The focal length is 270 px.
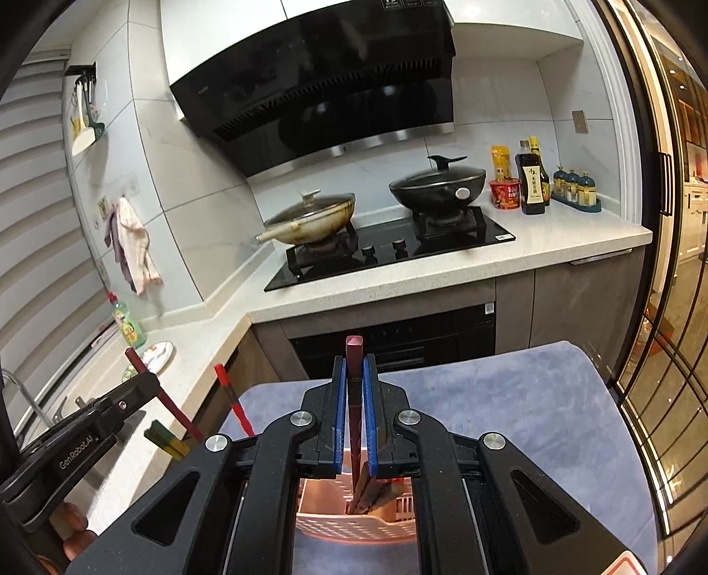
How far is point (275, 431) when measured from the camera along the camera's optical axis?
0.071 meters

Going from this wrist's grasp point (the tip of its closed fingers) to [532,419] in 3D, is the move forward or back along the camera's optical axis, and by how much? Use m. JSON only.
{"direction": "forward", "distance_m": 0.167}

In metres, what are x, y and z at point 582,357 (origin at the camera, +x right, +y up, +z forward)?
(0.387, -0.103, 0.341)

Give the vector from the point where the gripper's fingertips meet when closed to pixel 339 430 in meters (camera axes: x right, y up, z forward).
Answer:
(-0.006, -0.004, -0.053)

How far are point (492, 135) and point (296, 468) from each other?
1.286 metres

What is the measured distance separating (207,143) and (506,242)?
1092 millimetres

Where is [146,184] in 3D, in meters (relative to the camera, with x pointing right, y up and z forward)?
(-0.604, 0.327, 0.569)

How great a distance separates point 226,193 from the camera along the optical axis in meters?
0.938

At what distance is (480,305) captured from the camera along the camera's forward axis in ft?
2.206

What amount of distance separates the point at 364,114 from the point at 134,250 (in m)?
0.909

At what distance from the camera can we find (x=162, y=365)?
567 mm

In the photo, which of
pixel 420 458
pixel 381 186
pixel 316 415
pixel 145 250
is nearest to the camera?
pixel 420 458

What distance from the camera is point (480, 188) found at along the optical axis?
737 millimetres

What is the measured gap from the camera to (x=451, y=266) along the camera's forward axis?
0.635m

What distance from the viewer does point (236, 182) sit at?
3.333 feet

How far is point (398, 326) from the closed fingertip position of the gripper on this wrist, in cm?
61.1

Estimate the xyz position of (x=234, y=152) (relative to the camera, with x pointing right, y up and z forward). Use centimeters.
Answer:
(-48.9, 58.2, 91.2)

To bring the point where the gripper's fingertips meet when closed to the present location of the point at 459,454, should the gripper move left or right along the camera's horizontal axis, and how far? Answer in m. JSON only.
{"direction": "right", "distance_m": 0.030}

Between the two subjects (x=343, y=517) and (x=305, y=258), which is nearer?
(x=343, y=517)

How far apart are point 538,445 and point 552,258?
1.650 feet

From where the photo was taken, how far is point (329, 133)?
91.1cm

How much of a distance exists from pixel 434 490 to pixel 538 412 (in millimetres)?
367

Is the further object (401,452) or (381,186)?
(381,186)

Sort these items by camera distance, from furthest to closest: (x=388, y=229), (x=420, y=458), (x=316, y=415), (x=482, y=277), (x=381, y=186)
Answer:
1. (x=381, y=186)
2. (x=388, y=229)
3. (x=482, y=277)
4. (x=316, y=415)
5. (x=420, y=458)

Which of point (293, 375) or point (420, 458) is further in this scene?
point (293, 375)

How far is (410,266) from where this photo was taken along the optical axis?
69.4 cm

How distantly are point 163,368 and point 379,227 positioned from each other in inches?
35.71
